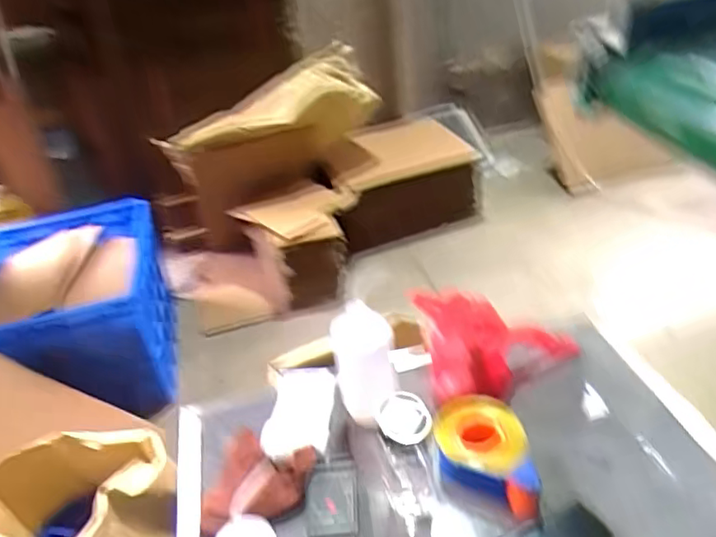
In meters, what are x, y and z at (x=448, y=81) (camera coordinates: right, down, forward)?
(0.371, -0.767, 2.389)

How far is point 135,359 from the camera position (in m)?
1.50

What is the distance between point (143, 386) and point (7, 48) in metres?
1.09

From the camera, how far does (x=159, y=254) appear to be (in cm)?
198.3

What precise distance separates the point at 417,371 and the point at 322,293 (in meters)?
0.87

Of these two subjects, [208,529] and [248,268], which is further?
[248,268]

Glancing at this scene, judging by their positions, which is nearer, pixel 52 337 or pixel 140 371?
pixel 52 337

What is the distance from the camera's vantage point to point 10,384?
130.1 cm

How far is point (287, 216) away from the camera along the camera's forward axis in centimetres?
179.3

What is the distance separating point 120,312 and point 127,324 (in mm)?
47

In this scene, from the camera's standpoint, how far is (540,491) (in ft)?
2.61

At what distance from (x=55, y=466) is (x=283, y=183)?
113.2 centimetres

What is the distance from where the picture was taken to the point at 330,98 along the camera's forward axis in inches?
72.19

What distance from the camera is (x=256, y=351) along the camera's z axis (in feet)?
5.84

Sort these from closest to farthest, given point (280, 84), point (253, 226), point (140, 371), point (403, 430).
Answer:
point (403, 430), point (140, 371), point (280, 84), point (253, 226)

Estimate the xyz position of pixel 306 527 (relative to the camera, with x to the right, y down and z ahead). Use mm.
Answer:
(-70, 349, 787)

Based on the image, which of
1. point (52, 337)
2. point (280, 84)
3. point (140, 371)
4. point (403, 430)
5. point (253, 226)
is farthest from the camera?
point (253, 226)

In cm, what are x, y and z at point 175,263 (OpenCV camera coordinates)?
(-65.2, -1.6, 208.0)

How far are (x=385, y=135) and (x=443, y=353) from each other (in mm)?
1357

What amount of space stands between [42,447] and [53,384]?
368 mm

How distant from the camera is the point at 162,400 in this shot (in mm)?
1552

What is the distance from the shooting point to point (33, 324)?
1.34 m

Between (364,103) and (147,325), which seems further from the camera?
(364,103)
